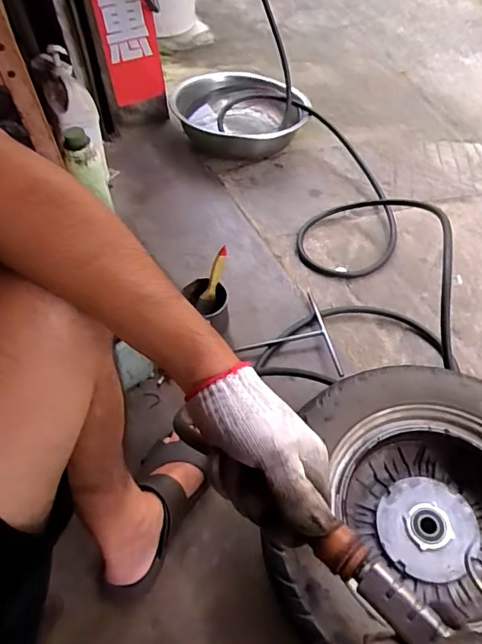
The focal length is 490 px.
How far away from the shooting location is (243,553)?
76.9cm

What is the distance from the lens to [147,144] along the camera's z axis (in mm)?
1297

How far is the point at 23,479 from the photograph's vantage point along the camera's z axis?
0.392 metres

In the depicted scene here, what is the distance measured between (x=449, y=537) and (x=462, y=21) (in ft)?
7.695

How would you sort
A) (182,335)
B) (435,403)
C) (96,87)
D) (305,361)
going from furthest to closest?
(96,87) → (305,361) → (435,403) → (182,335)

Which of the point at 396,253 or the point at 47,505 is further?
the point at 396,253

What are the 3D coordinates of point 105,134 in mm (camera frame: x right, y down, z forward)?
(-358, -494, 1301)

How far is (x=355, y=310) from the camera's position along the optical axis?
967 mm

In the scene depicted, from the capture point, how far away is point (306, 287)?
3.282 feet

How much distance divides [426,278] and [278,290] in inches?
13.46

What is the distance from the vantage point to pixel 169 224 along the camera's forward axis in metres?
1.101

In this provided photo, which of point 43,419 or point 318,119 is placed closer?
point 43,419

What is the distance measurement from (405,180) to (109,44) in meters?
0.814

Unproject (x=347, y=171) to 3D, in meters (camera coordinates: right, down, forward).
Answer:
(0.287, -0.404, 1.328)

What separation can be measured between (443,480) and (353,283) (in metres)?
0.471

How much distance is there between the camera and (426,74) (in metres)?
2.061

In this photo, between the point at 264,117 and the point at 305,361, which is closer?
the point at 305,361

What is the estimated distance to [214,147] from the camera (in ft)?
4.063

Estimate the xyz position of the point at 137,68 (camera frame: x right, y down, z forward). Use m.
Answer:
(-0.263, -0.647, 1.263)

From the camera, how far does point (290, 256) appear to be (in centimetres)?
106.4

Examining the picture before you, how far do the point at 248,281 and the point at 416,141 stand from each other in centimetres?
88.5

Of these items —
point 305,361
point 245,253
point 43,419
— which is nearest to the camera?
point 43,419

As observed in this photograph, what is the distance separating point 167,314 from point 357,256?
0.813 meters
